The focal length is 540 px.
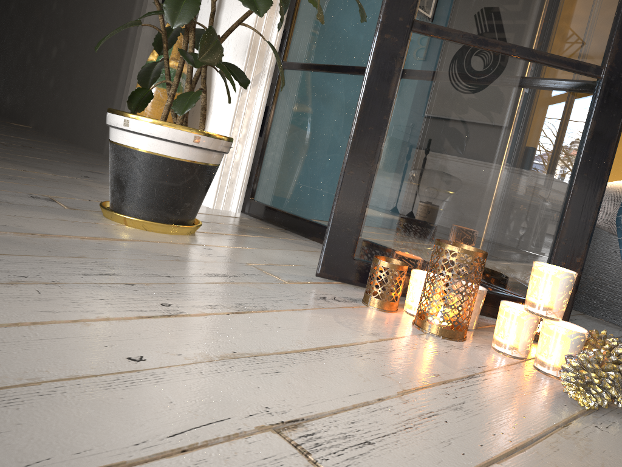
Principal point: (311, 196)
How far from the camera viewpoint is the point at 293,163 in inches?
82.9

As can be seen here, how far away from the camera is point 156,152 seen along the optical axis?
1.40 m

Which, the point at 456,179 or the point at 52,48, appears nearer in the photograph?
the point at 456,179

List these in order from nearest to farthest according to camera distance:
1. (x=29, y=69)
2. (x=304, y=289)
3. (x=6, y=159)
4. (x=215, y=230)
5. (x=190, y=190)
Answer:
(x=304, y=289), (x=190, y=190), (x=215, y=230), (x=6, y=159), (x=29, y=69)

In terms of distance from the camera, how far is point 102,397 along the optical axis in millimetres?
552

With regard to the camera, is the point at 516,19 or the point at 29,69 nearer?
the point at 516,19

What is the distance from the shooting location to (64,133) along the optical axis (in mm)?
3967

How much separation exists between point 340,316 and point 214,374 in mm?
437

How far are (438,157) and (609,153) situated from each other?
42cm

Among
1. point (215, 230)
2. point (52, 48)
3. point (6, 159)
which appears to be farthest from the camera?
point (52, 48)

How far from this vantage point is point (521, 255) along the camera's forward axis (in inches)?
52.7

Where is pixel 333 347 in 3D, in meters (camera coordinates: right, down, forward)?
(0.04, 0.25, 0.88)

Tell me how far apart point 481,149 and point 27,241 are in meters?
1.04

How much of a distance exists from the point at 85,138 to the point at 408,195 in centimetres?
299

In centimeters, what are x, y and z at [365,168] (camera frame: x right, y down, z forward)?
(13, -7, 131)

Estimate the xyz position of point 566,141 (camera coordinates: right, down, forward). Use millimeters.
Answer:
(627, -136, 1320)

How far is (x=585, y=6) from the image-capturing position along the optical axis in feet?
4.25

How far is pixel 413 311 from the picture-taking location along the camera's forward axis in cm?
120

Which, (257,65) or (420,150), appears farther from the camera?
(257,65)

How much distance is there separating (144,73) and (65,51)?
2.90 m

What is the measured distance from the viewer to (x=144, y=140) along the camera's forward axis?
4.56 feet

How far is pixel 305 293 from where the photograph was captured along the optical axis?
1.18 meters

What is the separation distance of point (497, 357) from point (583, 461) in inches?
14.5
